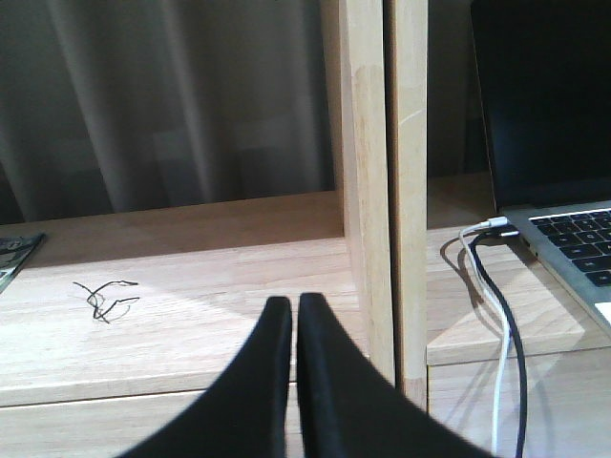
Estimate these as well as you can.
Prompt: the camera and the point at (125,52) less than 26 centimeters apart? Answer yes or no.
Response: no

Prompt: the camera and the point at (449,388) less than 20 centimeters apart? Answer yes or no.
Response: no

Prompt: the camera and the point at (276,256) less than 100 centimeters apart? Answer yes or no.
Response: yes

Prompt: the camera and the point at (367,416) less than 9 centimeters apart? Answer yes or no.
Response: yes

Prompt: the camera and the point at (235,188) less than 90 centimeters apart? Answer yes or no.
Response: yes

